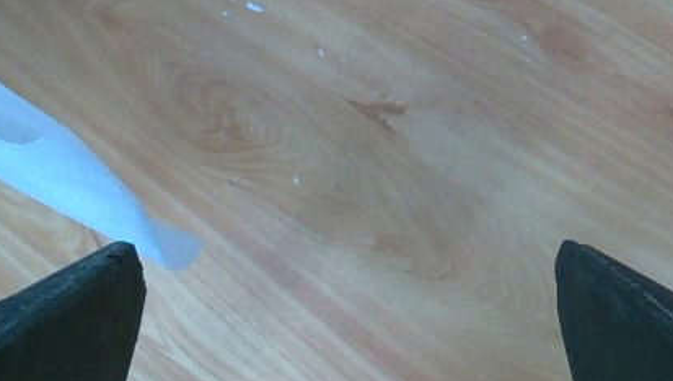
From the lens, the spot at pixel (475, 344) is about 0.261 meters away.
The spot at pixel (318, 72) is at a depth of 0.290 meters.
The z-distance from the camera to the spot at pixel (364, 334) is 0.273 meters.
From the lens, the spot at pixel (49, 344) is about 0.106 meters away.
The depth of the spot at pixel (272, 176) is 0.290 meters.
